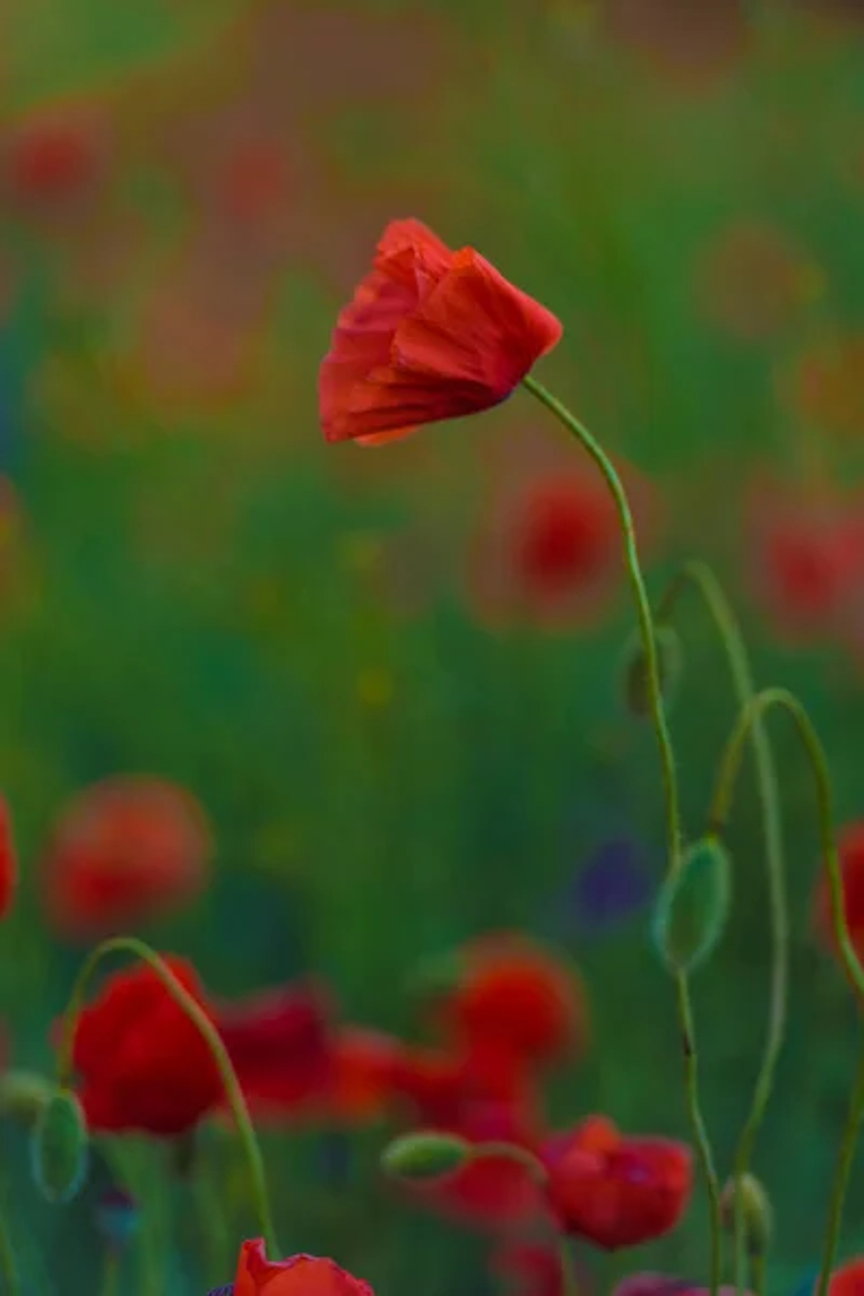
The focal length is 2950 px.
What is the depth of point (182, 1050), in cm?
48.0
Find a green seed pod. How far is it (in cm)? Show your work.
Location: (694, 906)
Endpoints: (675, 970), (713, 837)
Apparent span = √((713 − 675)² + (970 − 837)²) = 138 px
Real span ≈ 2.0 cm
Depth = focal length × real span / apparent span = 2950 × 2.0 / 138 = 42.8 cm
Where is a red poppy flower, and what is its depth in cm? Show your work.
Location: (426, 340)
Endpoints: (320, 407), (513, 286)
Apparent span = √((513 − 320)² + (407 − 286)²) = 228 px
Real span ≈ 3.2 cm
Depth = focal length × real span / apparent span = 2950 × 3.2 / 228 = 41.4 cm
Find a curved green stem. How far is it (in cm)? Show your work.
Location: (640, 610)
Endpoints: (536, 381), (679, 860)
Apparent span = √((679 − 536)² + (860 − 381)²) = 500 px
Real span ≈ 6.7 cm
Depth = focal length × real span / apparent span = 2950 × 6.7 / 500 = 39.5 cm
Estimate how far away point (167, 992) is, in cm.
48.2
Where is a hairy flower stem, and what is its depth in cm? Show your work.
Location: (208, 1037)
Endpoints: (96, 949), (279, 1253)
Apparent span = √((279 − 96)² + (1253 − 949)²) = 355 px
Real span ≈ 5.0 cm
Depth = focal length × real span / apparent span = 2950 × 5.0 / 355 = 41.5 cm
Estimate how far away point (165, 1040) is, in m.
0.480
